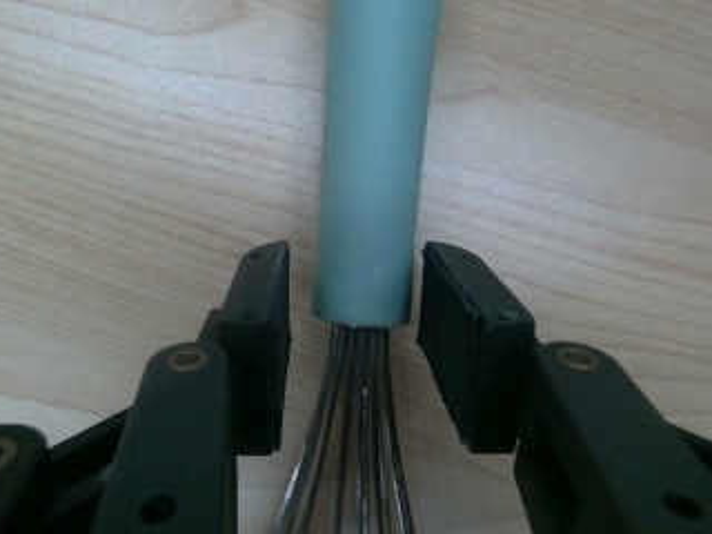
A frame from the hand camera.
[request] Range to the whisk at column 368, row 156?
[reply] 85 millimeters
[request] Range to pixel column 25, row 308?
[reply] 120 millimeters
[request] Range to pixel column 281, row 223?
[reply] 122 millimeters
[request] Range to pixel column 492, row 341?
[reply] 73 millimeters
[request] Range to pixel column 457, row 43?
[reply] 121 millimeters
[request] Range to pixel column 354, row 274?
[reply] 89 millimeters
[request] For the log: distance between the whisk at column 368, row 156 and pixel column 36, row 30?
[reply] 95 millimeters
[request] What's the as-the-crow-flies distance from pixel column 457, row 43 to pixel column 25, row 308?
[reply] 129 millimeters
